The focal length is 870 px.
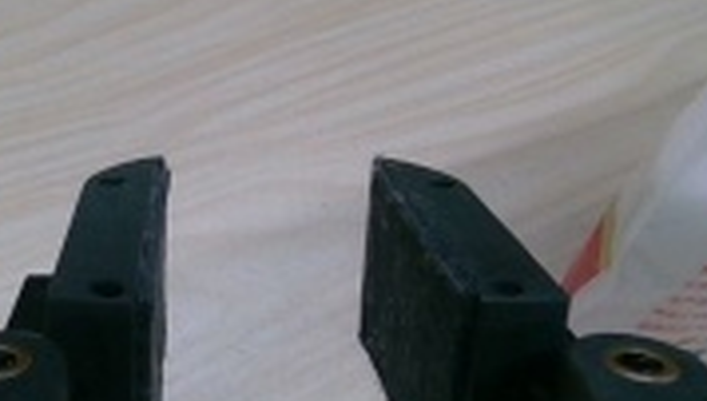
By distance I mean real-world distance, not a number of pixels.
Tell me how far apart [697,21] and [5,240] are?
0.867 feet

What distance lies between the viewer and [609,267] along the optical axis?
178mm

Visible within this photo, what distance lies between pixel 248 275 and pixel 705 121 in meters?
0.12

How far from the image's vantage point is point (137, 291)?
3.16 inches

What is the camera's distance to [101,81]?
0.27 metres

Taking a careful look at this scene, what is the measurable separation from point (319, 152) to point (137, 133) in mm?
56

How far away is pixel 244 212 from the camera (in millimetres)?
245

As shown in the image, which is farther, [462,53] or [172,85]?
[462,53]

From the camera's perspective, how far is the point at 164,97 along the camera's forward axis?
0.27 metres

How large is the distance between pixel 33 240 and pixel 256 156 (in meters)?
0.07

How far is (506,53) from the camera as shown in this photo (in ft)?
1.03

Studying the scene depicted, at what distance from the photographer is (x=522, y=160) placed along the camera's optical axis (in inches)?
11.09

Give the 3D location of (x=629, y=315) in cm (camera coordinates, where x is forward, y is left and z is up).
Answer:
(18.6, -5.5, -2.4)

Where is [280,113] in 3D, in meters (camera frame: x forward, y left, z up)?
(0.273, 0.024, 0.027)

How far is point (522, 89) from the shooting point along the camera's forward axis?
0.30m

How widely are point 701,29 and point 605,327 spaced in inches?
7.64

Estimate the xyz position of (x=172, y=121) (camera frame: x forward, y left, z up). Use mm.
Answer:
(261, 56, 24)

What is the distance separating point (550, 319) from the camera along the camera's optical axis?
0.274 feet

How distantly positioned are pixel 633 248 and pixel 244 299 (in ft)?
0.33
